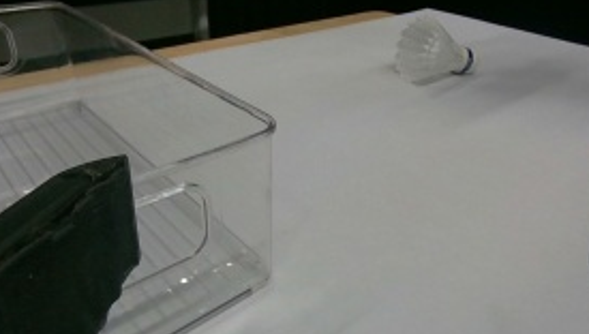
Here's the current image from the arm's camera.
The distance between the camera and the shuttlecock seen at (429, 52) comes out to 43.6 centimetres.
The distance between the camera and the spot at pixel (476, 93) comes out to 41.9 centimetres.
The distance between the camera and the bin seen at (82, 135) comes out to 32.7 centimetres.
The distance between the camera and the spot at pixel (260, 330) comes out to 19.0 centimetres.
The distance between the camera and the spot at pixel (326, 116) comes out to 36.5 centimetres.
The distance between the camera and the spot at pixel (365, 153) comes out to 31.7 centimetres.
Looking at the spot at pixel (35, 48) and the spot at pixel (375, 99), the camera sits closer to the spot at pixel (35, 48).
In camera coordinates, the spot at pixel (266, 307) has a depth of 20.0 centimetres.
